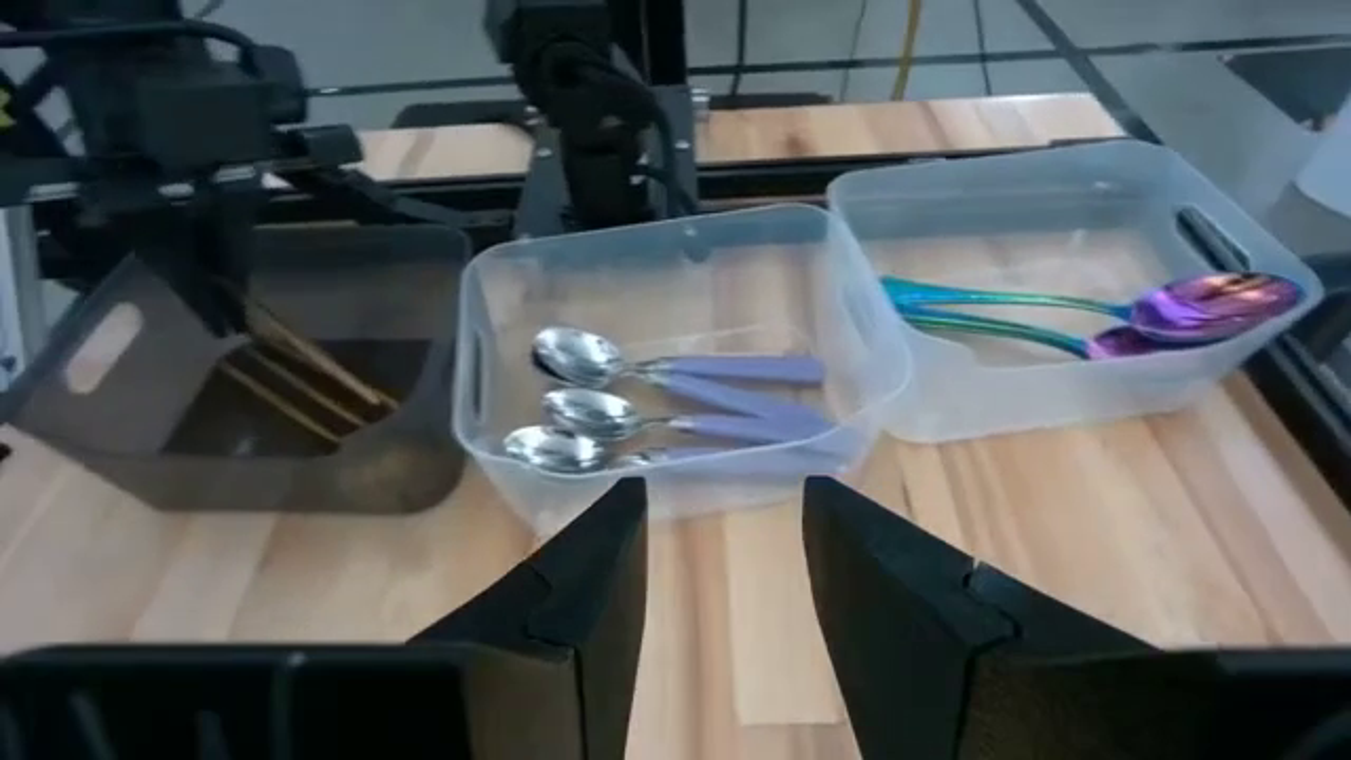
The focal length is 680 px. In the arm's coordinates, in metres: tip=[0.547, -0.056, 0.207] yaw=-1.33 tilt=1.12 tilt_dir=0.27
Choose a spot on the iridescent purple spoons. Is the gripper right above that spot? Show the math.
Iridescent purple spoons: pixel (1212, 300)
Spot straight below the gripper: below the image
Error right in the image ≈ 0.243 m
Error up in the image ≈ 0.193 m
Image right, in the arm's axes = (cos(yaw), sin(yaw)) = (cos(-1.33), sin(-1.33)) = (0.238, -0.971)
Image up, in the arm's axes = (-sin(yaw), cos(yaw)) = (0.971, 0.238)
Move = error right × image right + error up × image up = 0.243 × (0.238, -0.971) + 0.193 × (0.971, 0.238) = (0.245, -0.190) m
New position = tip + move = (0.547, -0.056) + (0.245, -0.190) = (0.792, -0.246) m
Distance to move = √(0.245² + (-0.190)²) = 0.310 m
Lined up (within 0.02 m)? 0.310 ≥ 0.02, so no
